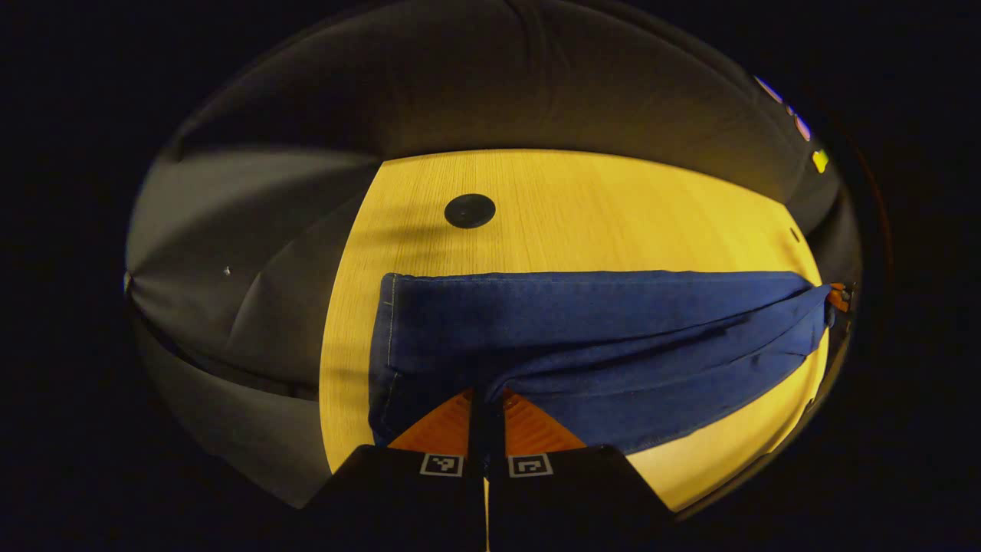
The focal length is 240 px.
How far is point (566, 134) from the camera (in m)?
0.238
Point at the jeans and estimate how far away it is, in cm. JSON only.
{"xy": [582, 337], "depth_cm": 17.6}
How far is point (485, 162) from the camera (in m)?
0.264
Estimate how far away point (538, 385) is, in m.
0.157
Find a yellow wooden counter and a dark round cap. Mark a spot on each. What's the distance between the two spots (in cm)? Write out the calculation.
Yellow wooden counter: pixel (613, 207), depth ≈ 23.4 cm
Dark round cap: pixel (470, 210), depth ≈ 23.7 cm
Gap in the image plane ≈ 15.6 cm
Depth gap = 23.7 - 23.4 = 0.3 cm
Straight-line distance = sqrt(gap in the image plane^2 + depth gap^2) = sqrt(15.6^2 + 0.3^2) = 15.6 cm
